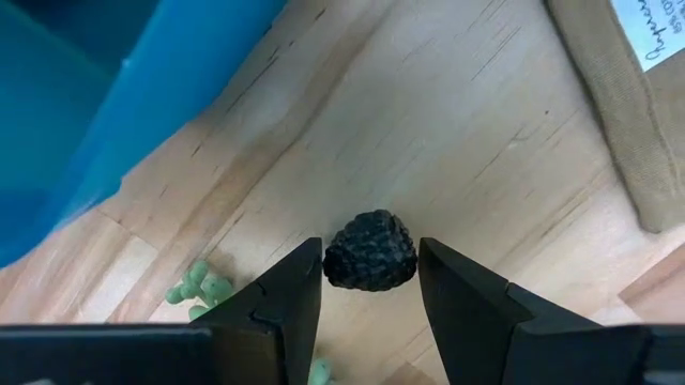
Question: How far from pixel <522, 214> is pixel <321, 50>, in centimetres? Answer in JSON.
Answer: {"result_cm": 8.1}

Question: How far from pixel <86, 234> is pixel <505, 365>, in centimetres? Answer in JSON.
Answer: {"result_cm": 12.3}

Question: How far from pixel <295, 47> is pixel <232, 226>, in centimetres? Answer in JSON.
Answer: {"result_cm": 5.7}

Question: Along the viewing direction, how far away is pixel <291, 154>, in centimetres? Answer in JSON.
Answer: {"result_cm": 10.4}

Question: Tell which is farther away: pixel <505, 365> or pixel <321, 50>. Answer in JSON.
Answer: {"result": "pixel <321, 50>"}

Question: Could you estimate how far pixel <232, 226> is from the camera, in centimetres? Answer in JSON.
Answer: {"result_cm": 11.0}

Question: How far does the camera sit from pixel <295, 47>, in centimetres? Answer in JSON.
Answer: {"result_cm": 9.4}

